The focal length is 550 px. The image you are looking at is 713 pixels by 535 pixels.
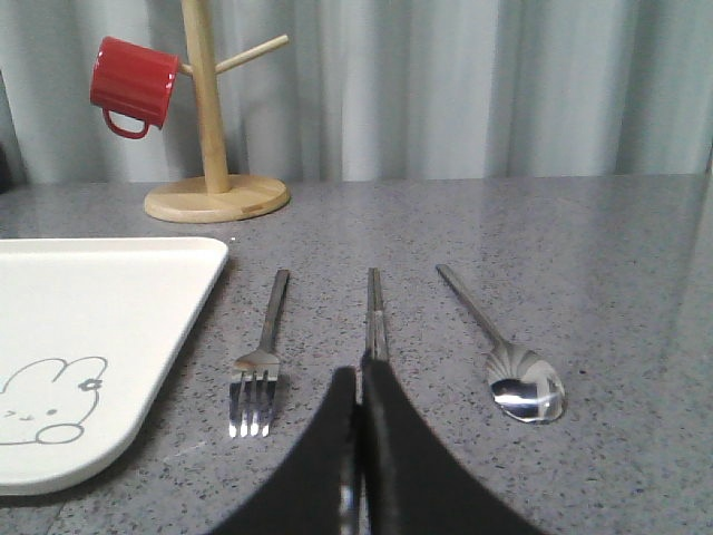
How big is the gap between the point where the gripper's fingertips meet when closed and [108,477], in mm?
166

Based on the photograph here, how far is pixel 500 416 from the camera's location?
0.861 feet

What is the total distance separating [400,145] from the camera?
668mm

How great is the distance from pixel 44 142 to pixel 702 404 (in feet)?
2.300

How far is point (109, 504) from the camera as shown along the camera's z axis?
217 millimetres

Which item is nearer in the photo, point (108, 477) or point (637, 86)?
point (108, 477)

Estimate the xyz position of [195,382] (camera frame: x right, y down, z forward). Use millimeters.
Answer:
(-83, 67, 290)

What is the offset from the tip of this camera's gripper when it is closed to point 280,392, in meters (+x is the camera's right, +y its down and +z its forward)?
(-0.040, 0.039, 0.164)

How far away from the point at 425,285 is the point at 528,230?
0.158m

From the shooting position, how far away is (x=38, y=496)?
0.221 m

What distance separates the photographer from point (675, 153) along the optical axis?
66.8 centimetres

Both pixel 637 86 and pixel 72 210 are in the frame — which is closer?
pixel 72 210

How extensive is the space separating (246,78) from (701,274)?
48.8 cm

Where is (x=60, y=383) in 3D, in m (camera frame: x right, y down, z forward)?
(-0.152, 0.067, 0.288)

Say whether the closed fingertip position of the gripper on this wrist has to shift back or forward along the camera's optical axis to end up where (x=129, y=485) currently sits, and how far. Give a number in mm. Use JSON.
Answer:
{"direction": "forward", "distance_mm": 109}

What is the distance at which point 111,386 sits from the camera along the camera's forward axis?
0.936 ft

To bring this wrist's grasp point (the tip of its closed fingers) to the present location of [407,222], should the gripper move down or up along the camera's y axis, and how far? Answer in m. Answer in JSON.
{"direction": "up", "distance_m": 0.063}

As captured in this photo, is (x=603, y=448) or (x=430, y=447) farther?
(x=603, y=448)

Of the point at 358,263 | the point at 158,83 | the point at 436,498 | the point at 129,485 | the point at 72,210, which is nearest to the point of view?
the point at 436,498

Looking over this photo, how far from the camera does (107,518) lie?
0.690ft

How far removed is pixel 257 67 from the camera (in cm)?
62.0

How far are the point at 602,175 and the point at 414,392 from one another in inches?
20.03

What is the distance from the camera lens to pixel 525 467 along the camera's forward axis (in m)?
0.232

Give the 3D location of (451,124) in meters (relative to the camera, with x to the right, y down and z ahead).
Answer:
(0.117, -0.154, 0.652)

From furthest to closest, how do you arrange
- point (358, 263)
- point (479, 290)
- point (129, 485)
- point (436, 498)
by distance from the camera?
point (358, 263) → point (479, 290) → point (129, 485) → point (436, 498)

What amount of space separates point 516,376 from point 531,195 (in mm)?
370

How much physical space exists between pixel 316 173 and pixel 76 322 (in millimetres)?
387
